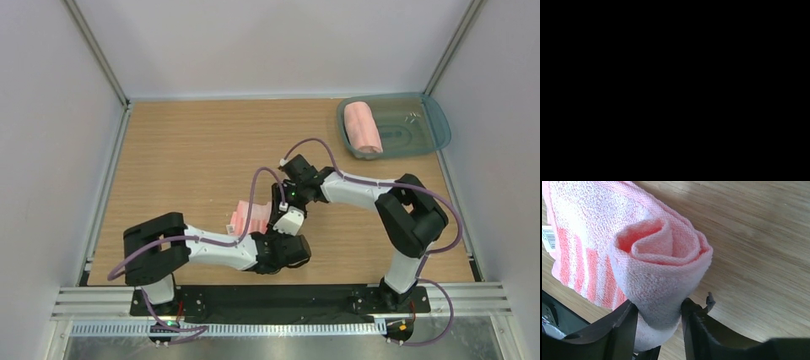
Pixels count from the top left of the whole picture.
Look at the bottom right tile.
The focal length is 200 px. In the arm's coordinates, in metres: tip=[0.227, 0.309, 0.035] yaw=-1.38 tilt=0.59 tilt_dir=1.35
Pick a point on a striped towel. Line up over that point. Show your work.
Striped towel: pixel (662, 256)
Where the gripper would land: (658, 300)
Offset right in the picture ~ 0.012 m
Offset up in the picture ~ 0.050 m
Picture right, in the arm's axes = (cos(yaw), sin(yaw)) = (cos(-1.38), sin(-1.38)) = (0.190, -0.982)
Picture up, in the arm's axes = (-sin(yaw), cos(yaw)) = (0.982, 0.190)
Move = offset right * picture right + offset up * picture up = 0.012 * (0.190, -0.982) + 0.050 * (0.982, 0.190) = (0.051, -0.002) m
Goal = tip + move = (0.227, 0.309) + (0.051, -0.002) = (0.278, 0.307) m
Distance to move = sqrt(0.051**2 + (-0.002)**2) = 0.051 m
Lined up before the move (within 0.02 m)? 0.051 >= 0.02, so no
